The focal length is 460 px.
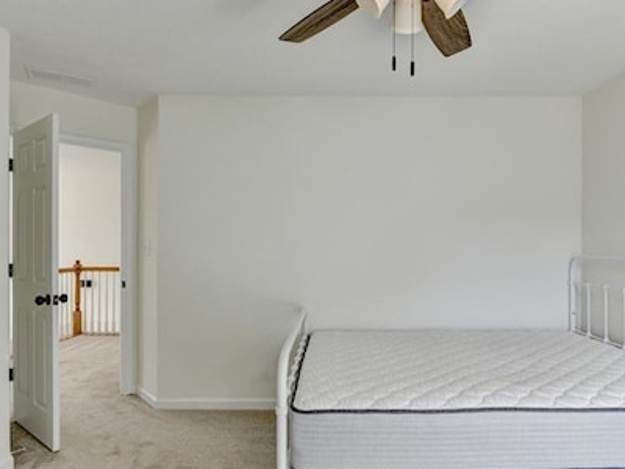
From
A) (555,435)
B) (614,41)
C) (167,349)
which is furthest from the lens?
(167,349)

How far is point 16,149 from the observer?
3205mm

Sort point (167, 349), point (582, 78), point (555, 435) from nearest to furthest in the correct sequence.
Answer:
point (555, 435) < point (582, 78) < point (167, 349)

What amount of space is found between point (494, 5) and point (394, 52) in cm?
63

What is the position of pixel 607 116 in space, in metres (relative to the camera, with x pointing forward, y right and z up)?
(2.96, 1.98, 0.79)

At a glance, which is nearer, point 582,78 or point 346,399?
point 346,399

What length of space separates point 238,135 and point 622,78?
8.54ft

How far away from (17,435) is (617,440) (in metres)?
3.35

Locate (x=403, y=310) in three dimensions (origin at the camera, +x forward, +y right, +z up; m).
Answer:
(3.34, 0.69, -0.56)

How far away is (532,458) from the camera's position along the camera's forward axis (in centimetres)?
162

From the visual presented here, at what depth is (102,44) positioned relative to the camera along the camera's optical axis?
2697mm

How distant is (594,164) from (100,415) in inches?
154

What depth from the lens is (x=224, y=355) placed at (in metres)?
3.44

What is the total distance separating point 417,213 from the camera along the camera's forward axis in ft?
11.0

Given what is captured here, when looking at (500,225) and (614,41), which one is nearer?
(614,41)

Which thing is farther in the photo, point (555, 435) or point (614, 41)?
point (614, 41)

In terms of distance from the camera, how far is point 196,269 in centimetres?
348

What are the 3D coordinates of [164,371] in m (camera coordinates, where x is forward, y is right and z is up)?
(3.49, -1.08, -1.02)

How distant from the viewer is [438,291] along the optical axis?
3.32 meters

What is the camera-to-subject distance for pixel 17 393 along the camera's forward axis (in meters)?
3.22

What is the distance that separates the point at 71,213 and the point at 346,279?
210 inches

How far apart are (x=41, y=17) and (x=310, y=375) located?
85.2 inches

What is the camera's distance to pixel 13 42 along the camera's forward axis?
2735 millimetres
